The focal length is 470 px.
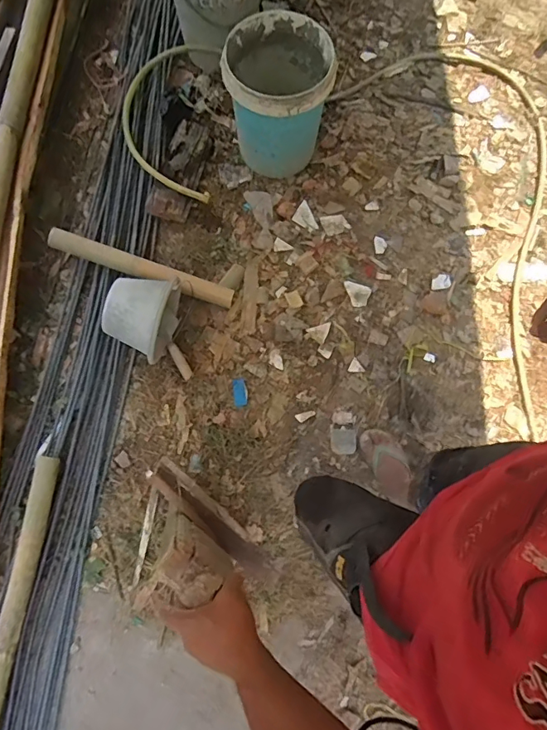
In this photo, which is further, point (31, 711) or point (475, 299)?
point (475, 299)

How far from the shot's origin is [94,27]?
1.808 meters

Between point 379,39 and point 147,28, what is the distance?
90.7 cm

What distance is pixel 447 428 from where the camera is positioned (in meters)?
1.461

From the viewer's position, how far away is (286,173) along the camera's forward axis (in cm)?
166.7

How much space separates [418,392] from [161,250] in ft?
3.168

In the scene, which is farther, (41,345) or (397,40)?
(397,40)

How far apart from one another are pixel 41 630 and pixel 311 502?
3.192 feet

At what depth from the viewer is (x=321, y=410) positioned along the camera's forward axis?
1459 millimetres

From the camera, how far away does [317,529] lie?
723 millimetres

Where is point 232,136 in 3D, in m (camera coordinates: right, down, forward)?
(-0.153, -0.852, 1.714)

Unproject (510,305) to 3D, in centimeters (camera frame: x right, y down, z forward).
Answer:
(79.1, -19.8, 153.6)

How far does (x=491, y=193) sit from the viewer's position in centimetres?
162.8

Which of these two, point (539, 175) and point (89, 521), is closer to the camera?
point (89, 521)

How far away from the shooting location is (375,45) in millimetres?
1812

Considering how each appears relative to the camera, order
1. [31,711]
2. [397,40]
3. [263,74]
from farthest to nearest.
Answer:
[397,40] → [263,74] → [31,711]

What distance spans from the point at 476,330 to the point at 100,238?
50.73 inches

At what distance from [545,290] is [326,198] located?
0.807 m

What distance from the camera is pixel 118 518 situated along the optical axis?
1.359 m

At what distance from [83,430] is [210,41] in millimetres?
1419

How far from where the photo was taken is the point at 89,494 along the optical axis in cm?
137.7

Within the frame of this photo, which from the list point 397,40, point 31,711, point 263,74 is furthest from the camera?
point 397,40

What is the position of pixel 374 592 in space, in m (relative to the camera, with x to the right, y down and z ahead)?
(0.113, 0.255, 0.527)
